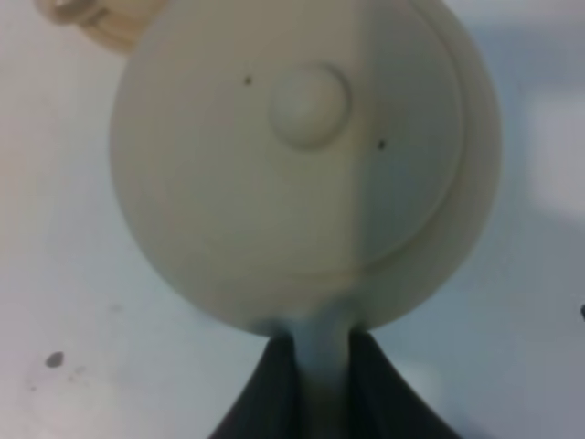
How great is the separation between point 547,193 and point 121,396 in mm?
198

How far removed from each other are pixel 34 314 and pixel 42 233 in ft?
0.10

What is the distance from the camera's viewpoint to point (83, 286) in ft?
0.72

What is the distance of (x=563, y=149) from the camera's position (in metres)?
0.25

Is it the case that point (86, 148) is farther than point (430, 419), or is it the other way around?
point (86, 148)

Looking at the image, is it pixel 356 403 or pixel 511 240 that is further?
pixel 511 240

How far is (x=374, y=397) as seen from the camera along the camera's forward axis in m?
0.09

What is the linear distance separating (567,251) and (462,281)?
0.163 ft

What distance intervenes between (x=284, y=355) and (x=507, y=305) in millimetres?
165

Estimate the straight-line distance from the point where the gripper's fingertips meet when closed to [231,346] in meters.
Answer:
0.11

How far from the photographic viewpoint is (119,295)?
222 mm

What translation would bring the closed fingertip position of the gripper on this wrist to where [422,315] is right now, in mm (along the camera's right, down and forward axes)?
(51, 10, 116)

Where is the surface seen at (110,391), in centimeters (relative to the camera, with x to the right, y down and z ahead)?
(-7.2, 6.6, 21.8)

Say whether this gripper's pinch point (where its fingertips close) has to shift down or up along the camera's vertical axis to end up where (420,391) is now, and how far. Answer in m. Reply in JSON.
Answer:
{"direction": "down", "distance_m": 0.041}

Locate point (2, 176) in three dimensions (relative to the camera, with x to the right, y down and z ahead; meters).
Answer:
(-0.115, -0.017, 0.221)

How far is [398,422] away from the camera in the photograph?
8.2 centimetres

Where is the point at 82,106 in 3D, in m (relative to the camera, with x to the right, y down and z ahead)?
(-0.086, -0.046, 0.228)

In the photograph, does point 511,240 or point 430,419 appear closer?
point 430,419

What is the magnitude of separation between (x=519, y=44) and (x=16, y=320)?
0.24 meters

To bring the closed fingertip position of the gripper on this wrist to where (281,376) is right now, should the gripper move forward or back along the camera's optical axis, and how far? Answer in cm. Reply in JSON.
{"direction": "back", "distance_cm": 2.3}

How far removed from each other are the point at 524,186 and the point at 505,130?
0.03 meters

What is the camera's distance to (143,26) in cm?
22.5

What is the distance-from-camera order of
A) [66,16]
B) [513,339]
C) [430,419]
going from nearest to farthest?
[430,419], [66,16], [513,339]

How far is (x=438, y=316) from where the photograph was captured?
0.24 m

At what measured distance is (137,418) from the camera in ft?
0.71

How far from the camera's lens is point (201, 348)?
22.3 cm

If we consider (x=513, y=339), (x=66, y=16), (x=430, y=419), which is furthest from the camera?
(x=513, y=339)
